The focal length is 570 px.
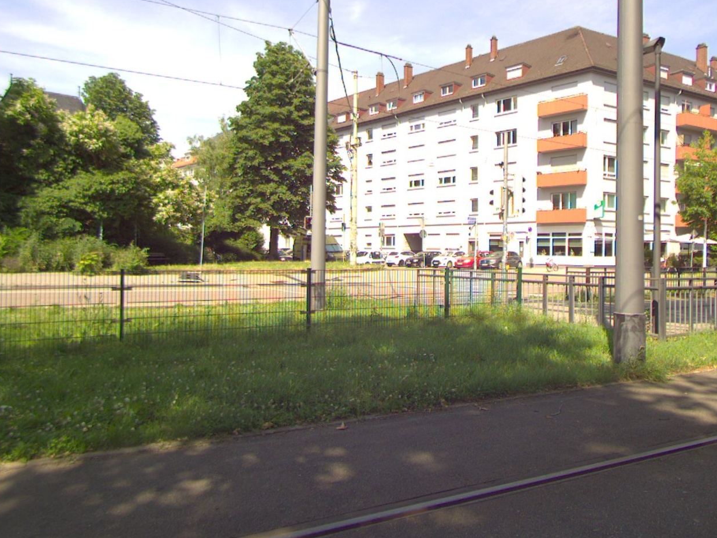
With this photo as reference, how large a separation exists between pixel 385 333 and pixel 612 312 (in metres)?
3.28

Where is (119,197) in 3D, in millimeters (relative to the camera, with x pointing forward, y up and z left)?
(30144, 3629, 12455)

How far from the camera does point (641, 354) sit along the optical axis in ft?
23.5

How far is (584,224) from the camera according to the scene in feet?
146

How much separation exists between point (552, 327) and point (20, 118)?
3014cm

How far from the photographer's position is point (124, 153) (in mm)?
32640

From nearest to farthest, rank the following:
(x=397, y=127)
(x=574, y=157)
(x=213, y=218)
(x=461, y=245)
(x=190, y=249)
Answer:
(x=190, y=249), (x=213, y=218), (x=574, y=157), (x=461, y=245), (x=397, y=127)

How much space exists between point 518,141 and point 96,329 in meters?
45.6

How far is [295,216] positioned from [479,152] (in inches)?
781

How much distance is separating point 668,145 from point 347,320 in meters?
49.1

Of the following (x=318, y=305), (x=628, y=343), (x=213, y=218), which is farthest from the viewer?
(x=213, y=218)

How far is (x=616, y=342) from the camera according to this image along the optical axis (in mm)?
6491

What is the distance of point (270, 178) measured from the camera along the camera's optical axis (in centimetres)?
4077

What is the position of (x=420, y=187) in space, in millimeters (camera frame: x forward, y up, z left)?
(57826, 8040, -6445)

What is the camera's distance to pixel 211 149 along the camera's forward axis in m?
52.2

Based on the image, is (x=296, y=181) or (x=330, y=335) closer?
(x=330, y=335)

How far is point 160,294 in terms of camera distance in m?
17.2

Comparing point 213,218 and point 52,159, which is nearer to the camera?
point 52,159

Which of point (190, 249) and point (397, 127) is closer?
point (190, 249)

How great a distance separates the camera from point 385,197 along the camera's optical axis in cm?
6215

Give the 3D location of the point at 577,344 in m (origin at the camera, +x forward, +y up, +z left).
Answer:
(7.67, -0.99, -2.99)

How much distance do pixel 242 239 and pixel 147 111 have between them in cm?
2814

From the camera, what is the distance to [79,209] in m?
31.3
